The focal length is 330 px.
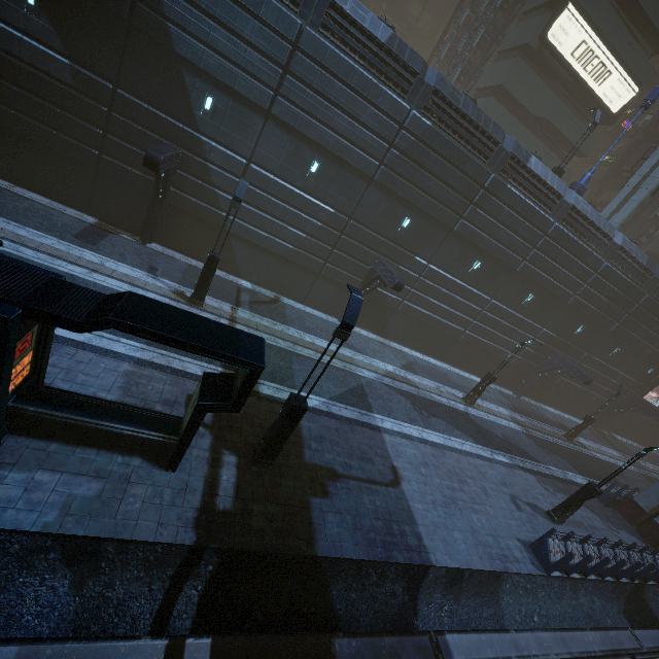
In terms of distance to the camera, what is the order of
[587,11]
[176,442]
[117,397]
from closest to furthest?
[176,442] < [117,397] < [587,11]

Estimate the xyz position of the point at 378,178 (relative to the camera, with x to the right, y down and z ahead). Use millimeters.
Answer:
(2625, -8098, 17688)

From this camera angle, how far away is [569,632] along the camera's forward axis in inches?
421

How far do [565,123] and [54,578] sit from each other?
4143 centimetres

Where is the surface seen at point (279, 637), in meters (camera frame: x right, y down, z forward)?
(-1.02, 6.32, 6.75)

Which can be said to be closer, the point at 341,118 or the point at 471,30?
the point at 341,118

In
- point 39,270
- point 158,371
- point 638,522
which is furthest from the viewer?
point 638,522

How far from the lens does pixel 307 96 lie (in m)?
15.3

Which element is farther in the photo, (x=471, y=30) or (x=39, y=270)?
(x=471, y=30)

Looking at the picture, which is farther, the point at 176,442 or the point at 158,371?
the point at 158,371

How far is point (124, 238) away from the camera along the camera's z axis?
16281mm

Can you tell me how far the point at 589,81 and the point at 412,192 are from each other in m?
23.2

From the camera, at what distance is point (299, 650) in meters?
6.75

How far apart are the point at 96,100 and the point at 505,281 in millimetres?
24753

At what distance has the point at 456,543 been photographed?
35.7 feet

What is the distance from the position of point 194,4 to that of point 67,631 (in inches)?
776

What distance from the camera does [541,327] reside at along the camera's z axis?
25.5 meters

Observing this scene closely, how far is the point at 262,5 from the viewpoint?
44.1 ft

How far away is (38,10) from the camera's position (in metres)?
12.6

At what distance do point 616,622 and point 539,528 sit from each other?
420 centimetres

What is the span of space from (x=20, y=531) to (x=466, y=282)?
924 inches

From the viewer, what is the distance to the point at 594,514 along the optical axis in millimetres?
17672

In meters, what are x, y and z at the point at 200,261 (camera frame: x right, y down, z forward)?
(-7.29, -3.86, 18.58)
